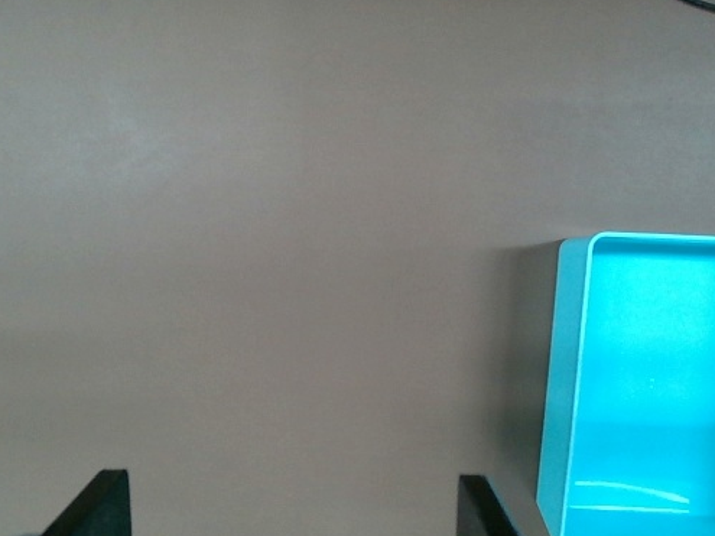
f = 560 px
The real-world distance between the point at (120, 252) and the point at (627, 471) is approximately 61cm.
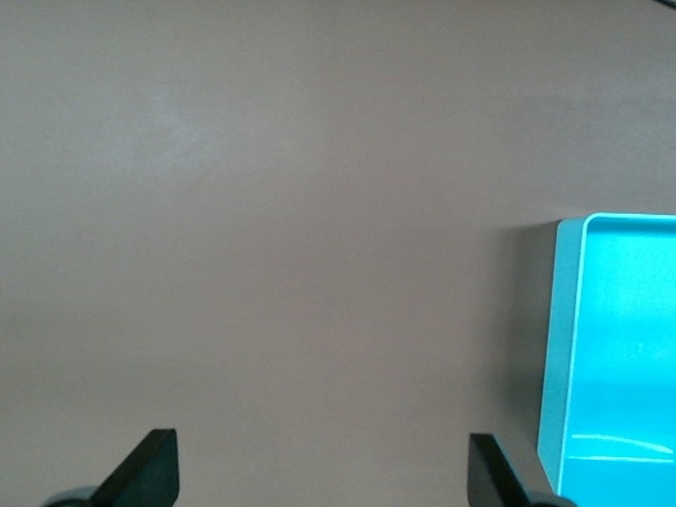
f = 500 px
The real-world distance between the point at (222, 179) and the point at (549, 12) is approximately 42cm.
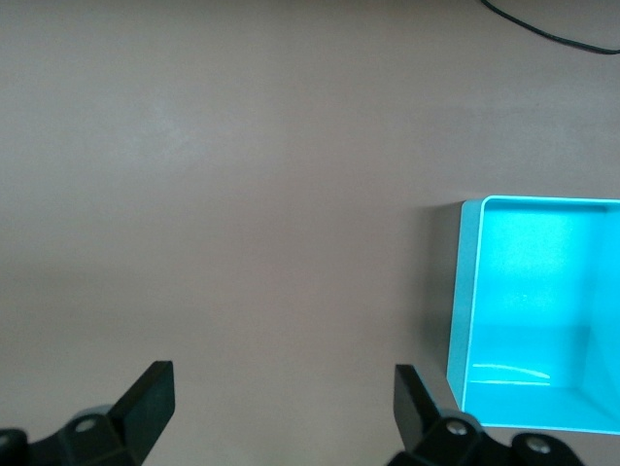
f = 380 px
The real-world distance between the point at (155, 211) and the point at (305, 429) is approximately 44cm.
